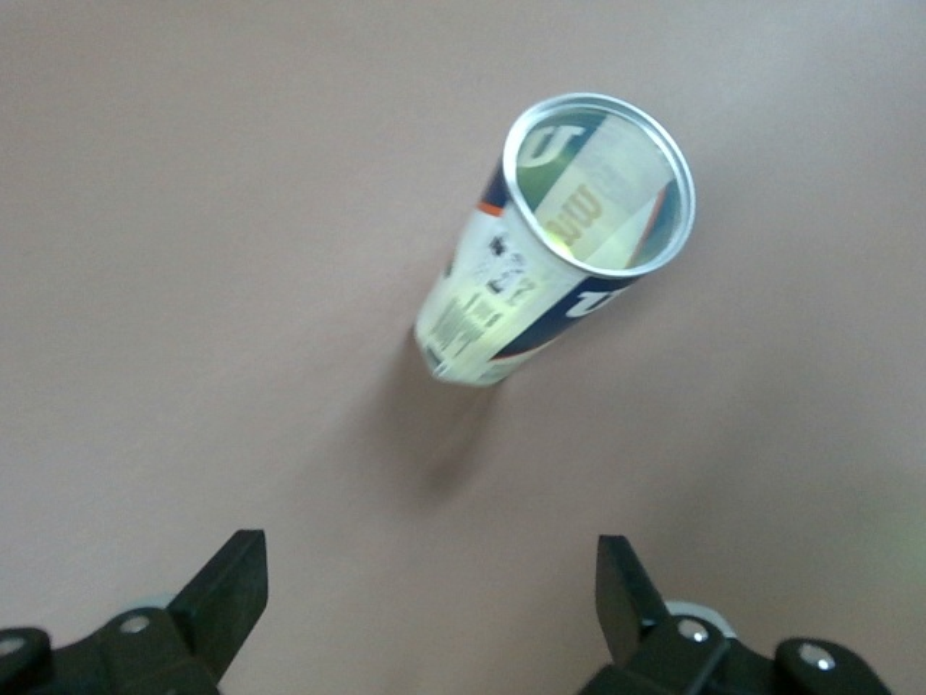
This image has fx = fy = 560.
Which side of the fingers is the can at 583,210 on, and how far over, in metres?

Lining my fingers up with the can at 583,210 takes a sideways move of 0.067 metres right.

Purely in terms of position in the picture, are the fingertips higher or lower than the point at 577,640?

In the picture, the fingertips appear higher than the point at 577,640.

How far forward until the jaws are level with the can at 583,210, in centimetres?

Along where the gripper points, the separation between its tips and the can at 583,210 is 12.3 centimetres.

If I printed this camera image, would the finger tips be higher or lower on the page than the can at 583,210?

In the camera image, the finger tips appear lower than the can at 583,210.

